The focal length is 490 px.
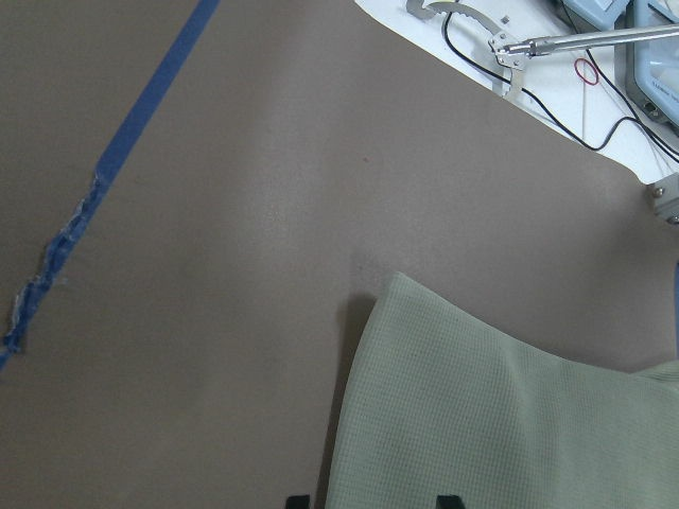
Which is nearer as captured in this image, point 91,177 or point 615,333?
point 91,177

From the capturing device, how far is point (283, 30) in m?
0.307

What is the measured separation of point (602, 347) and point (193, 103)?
298mm

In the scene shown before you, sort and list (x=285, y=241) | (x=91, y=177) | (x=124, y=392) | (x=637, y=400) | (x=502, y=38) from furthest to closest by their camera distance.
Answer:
(x=502, y=38) > (x=637, y=400) > (x=285, y=241) > (x=91, y=177) > (x=124, y=392)

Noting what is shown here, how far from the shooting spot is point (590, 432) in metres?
0.300

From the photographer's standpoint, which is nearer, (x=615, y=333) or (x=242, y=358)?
(x=242, y=358)

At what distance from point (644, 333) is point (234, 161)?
0.308 m

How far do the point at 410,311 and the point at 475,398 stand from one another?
60mm

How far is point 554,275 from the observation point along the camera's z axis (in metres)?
0.335

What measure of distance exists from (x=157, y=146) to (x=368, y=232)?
12.0 centimetres

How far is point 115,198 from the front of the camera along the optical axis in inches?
9.00

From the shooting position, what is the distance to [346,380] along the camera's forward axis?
24.6cm

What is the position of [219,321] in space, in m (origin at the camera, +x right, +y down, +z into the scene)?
(-0.056, 0.030, 0.229)

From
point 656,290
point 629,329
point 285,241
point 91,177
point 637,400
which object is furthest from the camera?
point 656,290

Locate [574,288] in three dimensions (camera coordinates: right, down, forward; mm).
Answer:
(161, 22, 338)

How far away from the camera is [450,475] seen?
0.823 ft

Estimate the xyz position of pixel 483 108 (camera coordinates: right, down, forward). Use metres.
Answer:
(0.105, -0.109, 0.363)

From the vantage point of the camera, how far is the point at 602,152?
1.955ft

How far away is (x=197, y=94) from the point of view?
26.6cm

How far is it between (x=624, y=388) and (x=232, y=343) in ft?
0.851

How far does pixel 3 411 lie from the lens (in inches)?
7.25

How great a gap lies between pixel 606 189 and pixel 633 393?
160 mm

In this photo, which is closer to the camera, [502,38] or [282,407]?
[282,407]
